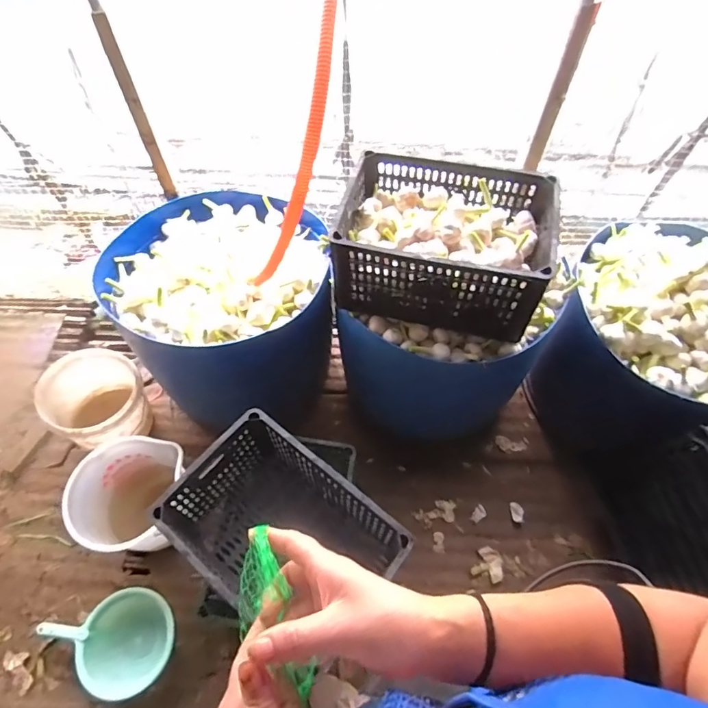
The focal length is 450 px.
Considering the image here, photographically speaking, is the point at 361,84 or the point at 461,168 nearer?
the point at 461,168

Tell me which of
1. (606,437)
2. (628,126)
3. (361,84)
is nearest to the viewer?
(606,437)

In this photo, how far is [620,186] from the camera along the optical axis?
61.73 inches

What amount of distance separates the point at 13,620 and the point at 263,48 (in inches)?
86.81

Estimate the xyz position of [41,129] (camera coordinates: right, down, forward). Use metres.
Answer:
(-1.371, -0.984, 1.983)

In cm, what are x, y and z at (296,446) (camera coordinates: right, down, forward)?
(-12.0, 19.3, 94.7)

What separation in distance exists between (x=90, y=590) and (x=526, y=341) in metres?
1.304

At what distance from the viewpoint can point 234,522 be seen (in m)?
1.077

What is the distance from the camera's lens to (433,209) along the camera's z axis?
3.407 ft

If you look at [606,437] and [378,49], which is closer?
[606,437]

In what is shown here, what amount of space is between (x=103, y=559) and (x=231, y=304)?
794mm

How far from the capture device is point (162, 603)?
1.140 metres

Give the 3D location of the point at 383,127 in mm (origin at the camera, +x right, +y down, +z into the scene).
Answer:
(148, -1126, 2242)

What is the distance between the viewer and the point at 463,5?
1.758 meters

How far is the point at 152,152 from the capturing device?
1198 millimetres

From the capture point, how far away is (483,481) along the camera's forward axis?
135.2 cm

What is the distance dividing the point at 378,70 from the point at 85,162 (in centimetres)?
142.6

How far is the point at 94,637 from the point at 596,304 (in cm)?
148.7

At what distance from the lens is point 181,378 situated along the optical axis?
4.098 ft

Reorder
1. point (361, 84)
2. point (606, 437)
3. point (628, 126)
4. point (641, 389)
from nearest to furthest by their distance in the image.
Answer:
point (641, 389)
point (606, 437)
point (628, 126)
point (361, 84)

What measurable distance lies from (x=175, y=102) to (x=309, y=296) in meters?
1.523

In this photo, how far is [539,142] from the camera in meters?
1.112

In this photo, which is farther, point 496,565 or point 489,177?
point 496,565
